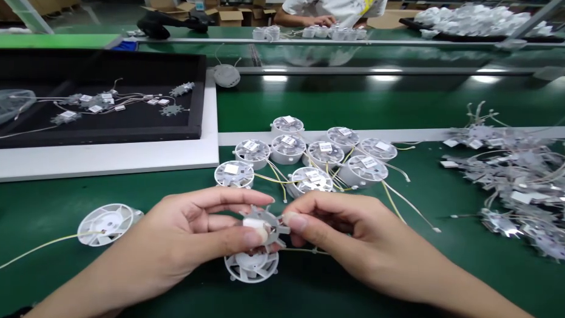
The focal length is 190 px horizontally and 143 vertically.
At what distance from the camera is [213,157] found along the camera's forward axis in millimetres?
262

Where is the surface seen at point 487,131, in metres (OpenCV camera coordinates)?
(0.336, -0.065, 0.378)

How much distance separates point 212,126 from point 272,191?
0.173m

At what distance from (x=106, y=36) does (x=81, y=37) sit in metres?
0.080

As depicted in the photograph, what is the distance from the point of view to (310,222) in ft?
0.507

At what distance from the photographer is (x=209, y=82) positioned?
41.4cm

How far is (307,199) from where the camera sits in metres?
0.160

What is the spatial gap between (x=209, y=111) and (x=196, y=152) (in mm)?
132

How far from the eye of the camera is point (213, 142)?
283mm

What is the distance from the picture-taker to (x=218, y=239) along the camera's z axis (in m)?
0.127

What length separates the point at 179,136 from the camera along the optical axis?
0.267 metres

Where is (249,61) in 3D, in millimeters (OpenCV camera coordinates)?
(-104, -413, 553)

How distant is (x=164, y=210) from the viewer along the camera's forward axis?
0.125 meters

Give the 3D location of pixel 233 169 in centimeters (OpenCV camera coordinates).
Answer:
(-6.1, 1.7, 22.7)

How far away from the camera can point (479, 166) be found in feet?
1.130

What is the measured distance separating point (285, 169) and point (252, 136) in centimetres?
9.7
